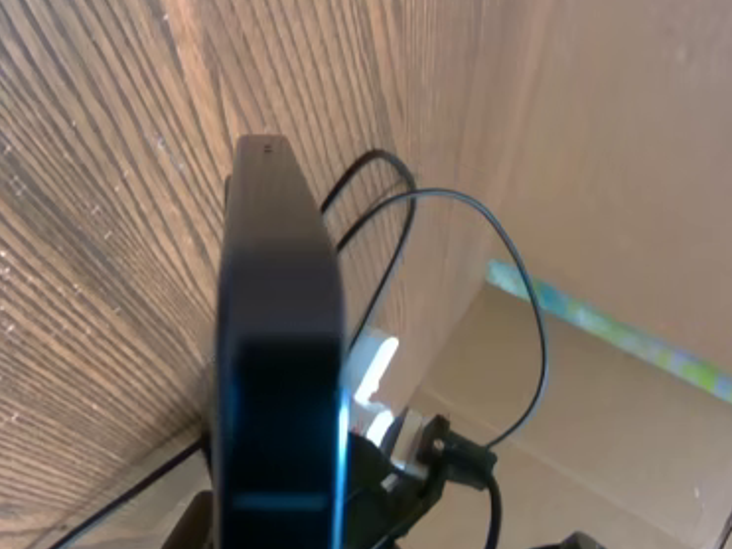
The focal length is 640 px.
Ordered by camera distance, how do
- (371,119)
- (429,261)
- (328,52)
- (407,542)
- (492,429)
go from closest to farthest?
(328,52) → (371,119) → (429,261) → (407,542) → (492,429)

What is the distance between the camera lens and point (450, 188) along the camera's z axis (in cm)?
58.1

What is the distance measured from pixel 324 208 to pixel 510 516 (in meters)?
0.739

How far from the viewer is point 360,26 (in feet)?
0.969

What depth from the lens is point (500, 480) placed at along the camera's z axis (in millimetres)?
965

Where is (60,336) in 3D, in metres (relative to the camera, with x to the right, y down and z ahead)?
(-0.103, 0.021, 0.202)

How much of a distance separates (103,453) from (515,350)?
2.845ft

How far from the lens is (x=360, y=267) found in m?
0.460

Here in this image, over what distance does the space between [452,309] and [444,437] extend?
1.946 ft

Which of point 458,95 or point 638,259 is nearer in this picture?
point 458,95

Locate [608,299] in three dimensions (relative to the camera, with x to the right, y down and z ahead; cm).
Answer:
(33.8, 3.6, 96.8)

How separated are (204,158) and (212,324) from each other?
0.096 m

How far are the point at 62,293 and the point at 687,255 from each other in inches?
30.26

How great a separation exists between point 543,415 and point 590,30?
0.588 m

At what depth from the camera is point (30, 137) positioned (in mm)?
157

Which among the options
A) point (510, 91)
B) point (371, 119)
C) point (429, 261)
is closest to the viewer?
point (371, 119)

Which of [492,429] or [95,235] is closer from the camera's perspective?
[95,235]

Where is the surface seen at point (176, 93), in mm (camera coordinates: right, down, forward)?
(-61, -58, 202)

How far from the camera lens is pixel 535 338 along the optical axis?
1063 millimetres

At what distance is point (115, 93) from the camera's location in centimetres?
17.8

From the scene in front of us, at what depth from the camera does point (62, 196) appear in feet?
0.578

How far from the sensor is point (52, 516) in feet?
0.816

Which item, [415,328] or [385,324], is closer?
[385,324]
